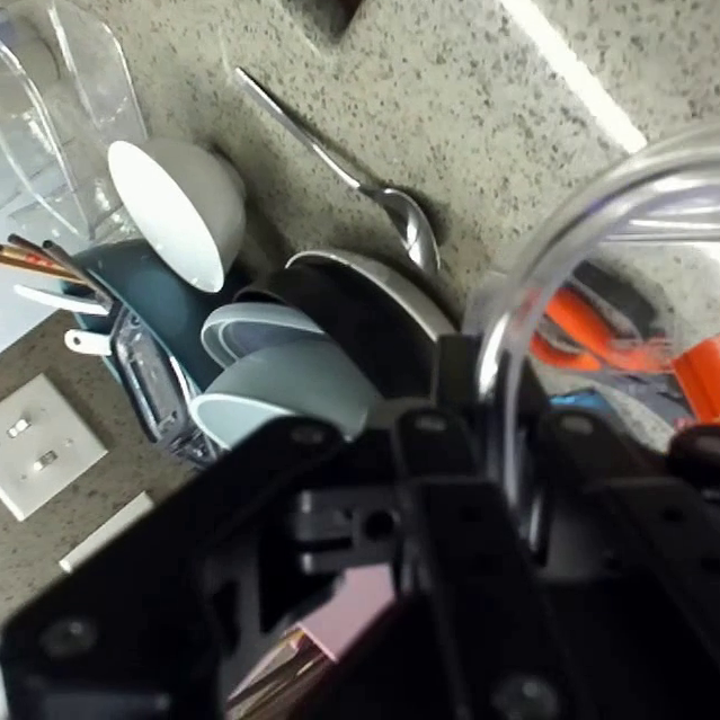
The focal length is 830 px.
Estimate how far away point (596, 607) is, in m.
0.092
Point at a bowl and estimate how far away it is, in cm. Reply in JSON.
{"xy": [179, 186], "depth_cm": 53.8}
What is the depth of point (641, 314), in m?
0.361
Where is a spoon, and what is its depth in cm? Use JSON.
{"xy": [399, 205], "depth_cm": 44.8}
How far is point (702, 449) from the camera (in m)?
0.120
